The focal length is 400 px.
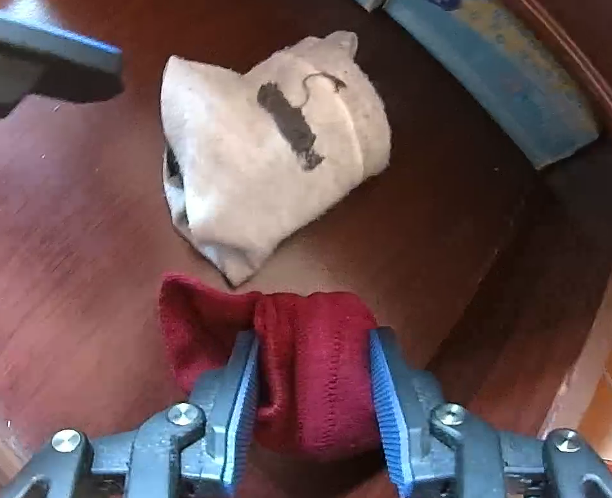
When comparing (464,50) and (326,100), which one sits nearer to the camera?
(326,100)

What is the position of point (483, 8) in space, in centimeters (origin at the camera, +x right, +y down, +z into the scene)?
(10.3, -13.9, 18.3)

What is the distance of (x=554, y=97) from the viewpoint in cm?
19.1

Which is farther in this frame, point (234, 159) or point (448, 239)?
point (448, 239)

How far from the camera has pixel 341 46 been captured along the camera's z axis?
6.44 inches

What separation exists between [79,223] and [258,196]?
9.2 centimetres

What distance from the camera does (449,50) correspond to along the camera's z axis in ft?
0.734

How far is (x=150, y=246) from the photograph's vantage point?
17.6cm

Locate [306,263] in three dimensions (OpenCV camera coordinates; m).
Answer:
(0.000, 0.007, 0.191)

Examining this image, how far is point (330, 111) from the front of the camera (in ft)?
0.501

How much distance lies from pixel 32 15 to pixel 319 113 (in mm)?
209

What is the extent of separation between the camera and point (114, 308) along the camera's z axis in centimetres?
16.7

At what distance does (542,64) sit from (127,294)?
254mm

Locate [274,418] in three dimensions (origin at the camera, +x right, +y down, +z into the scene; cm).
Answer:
(-0.9, 4.7, 10.3)

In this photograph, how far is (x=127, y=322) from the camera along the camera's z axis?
0.547ft

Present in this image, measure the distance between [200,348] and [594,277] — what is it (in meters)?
0.151

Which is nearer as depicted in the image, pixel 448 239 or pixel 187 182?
pixel 187 182

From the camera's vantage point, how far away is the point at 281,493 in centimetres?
16.7

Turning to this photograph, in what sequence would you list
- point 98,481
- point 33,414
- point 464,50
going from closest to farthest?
point 98,481 → point 33,414 → point 464,50

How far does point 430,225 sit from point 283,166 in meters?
0.101

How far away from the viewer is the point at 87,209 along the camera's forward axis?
171mm

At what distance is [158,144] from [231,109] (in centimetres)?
6.1

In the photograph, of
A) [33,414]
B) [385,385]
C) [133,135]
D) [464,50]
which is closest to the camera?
[385,385]
